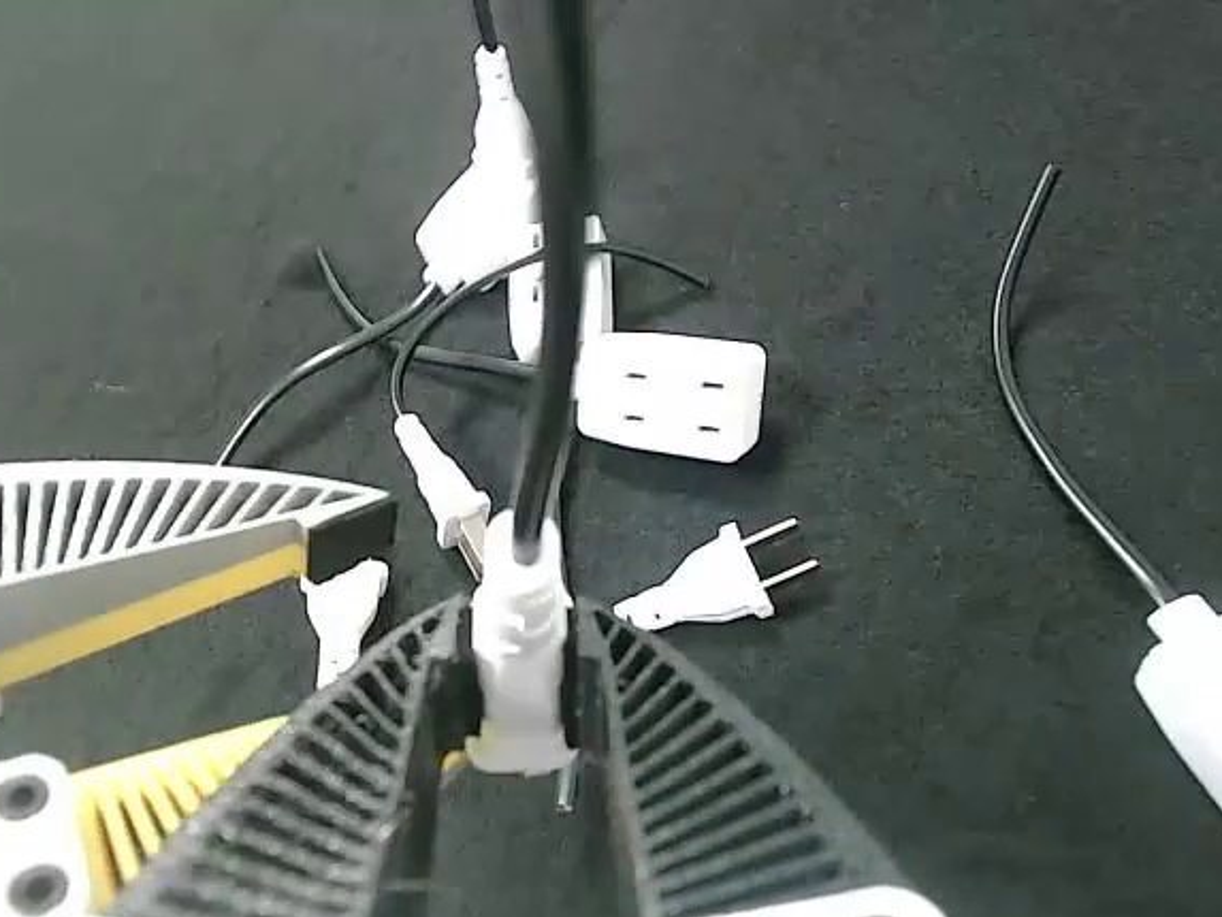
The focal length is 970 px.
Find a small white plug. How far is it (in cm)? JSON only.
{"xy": [715, 585], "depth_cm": 24.7}
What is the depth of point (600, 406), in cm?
27.1
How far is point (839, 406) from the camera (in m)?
0.274
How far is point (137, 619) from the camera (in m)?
0.142
